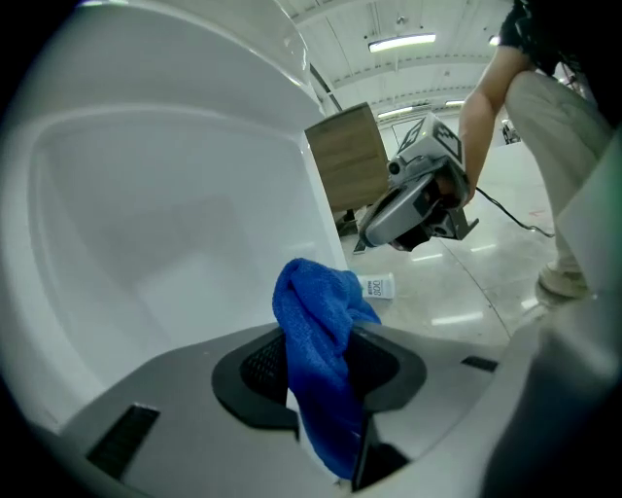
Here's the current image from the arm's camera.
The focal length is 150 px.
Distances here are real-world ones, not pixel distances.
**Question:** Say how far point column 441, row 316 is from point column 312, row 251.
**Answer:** Around 0.304 meters.

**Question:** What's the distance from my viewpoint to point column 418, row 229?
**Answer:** Around 0.165 meters.

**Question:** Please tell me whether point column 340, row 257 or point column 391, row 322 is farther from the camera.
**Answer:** Point column 391, row 322.

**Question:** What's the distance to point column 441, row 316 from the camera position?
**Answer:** Around 0.232 meters.

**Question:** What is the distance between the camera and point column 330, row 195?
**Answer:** Around 0.884 meters.

